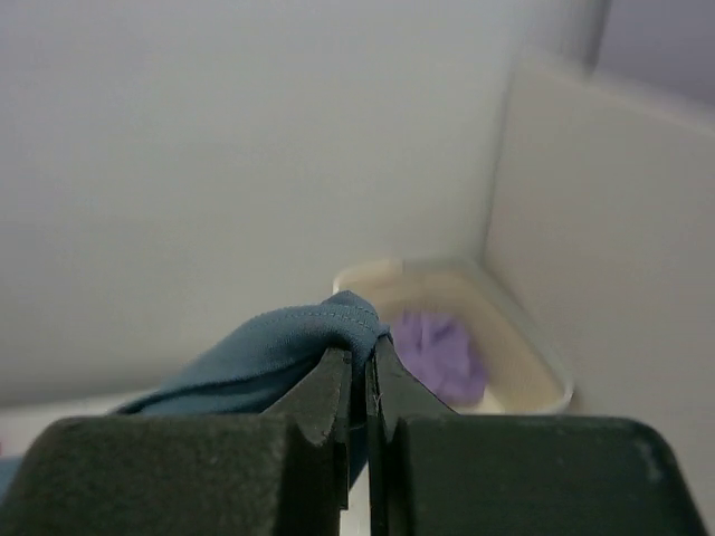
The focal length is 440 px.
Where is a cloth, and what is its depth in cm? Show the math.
Position in the image: (436, 348)
Edge pixels: (403, 315), (483, 395)
Span in pixels = √((483 − 403)² + (395 − 315)²) = 113 px
Actual span ≈ 19.2 cm
Depth = focal length × actual span ÷ span in pixels = 440 × 19.2 ÷ 113 = 74.8 cm
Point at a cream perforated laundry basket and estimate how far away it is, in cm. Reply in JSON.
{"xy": [530, 382], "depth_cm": 65.6}
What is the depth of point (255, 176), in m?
0.664
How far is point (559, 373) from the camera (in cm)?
58.1
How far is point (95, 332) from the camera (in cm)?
78.1
